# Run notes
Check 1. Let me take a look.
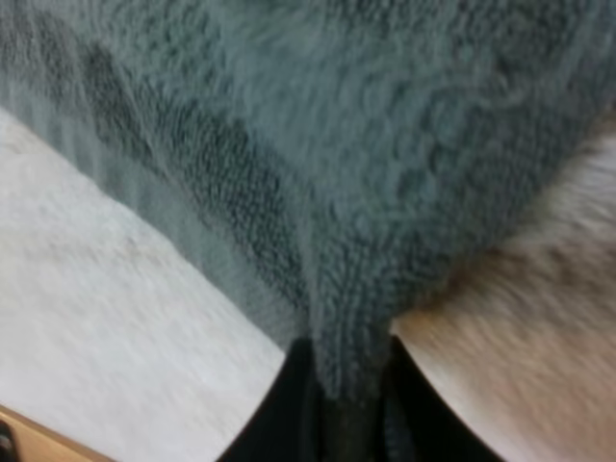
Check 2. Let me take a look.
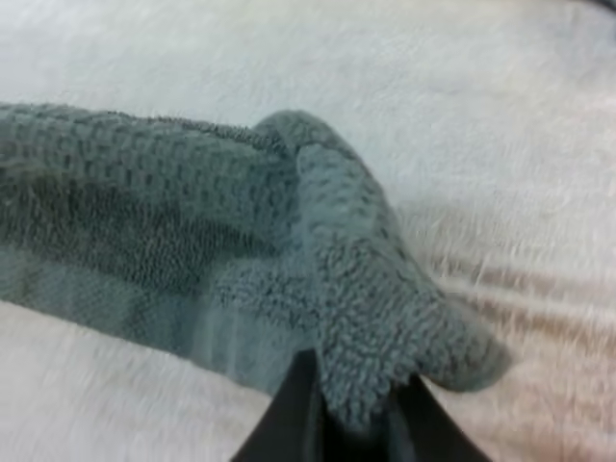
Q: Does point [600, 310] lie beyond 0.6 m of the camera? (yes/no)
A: no
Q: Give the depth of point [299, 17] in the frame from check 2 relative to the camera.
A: approximately 0.456 m
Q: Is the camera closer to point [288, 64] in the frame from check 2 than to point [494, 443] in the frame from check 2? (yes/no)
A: no
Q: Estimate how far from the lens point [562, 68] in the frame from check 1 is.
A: approximately 0.089 m
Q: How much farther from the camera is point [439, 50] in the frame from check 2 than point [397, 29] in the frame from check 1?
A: 0.306 m
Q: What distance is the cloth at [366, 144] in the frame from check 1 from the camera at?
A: approximately 0.108 m
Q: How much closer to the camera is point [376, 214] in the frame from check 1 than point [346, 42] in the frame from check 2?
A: 0.329 m
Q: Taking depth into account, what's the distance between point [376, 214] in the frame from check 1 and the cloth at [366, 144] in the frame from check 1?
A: approximately 0.013 m
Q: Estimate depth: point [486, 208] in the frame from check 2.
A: approximately 0.365 m
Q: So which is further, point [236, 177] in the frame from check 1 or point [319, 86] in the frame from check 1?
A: point [236, 177] in the frame from check 1
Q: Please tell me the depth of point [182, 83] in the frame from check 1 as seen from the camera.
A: approximately 0.139 m
